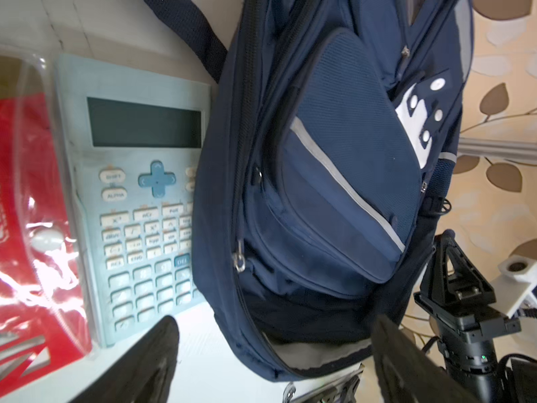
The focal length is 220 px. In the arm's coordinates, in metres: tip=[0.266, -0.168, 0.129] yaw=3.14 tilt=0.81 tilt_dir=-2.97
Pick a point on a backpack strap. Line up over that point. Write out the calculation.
Backpack strap: at (179, 14)
Where the gripper would land: (178, 243)
Error right in the image ≈ 0.026 m
Error up in the image ≈ 0.134 m
Image right, in the arm's axes = (cos(yaw), sin(yaw)) = (cos(3.14), sin(3.14)) = (-1.000, 0.002)
Image up, in the arm's axes = (-sin(yaw), cos(yaw)) = (-0.002, -1.000)
Move = error right * image right + error up * image up = 0.026 * (-1.000, 0.002) + 0.134 * (-0.002, -1.000) = (-0.026, -0.134) m
Target = tip + move = (0.266, -0.168) + (-0.026, -0.134) = (0.240, -0.302) m
Distance to move = sqrt((-0.026)^2 + (-0.134)^2) = 0.136 m
Lined up to begin with (within 0.02 m)? 0.136 >= 0.02, so no
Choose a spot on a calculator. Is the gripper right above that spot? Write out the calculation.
Calculator: at (134, 116)
Where the gripper would land: (178, 243)
Error right in the image ≈ -0.011 m
Error up in the image ≈ 0.080 m
Image right, in the arm's axes = (cos(yaw), sin(yaw)) = (cos(3.14), sin(3.14)) = (-1.000, 0.002)
Image up, in the arm's axes = (-sin(yaw), cos(yaw)) = (-0.002, -1.000)
Move = error right * image right + error up * image up = -0.011 * (-1.000, 0.002) + 0.080 * (-0.002, -1.000) = (0.011, -0.080) m
Target = tip + move = (0.266, -0.168) + (0.011, -0.080) = (0.277, -0.248) m
Distance to move = sqrt(0.011^2 + (-0.080)^2) = 0.081 m
Lined up (within 0.02 m)? 0.081 >= 0.02, so no
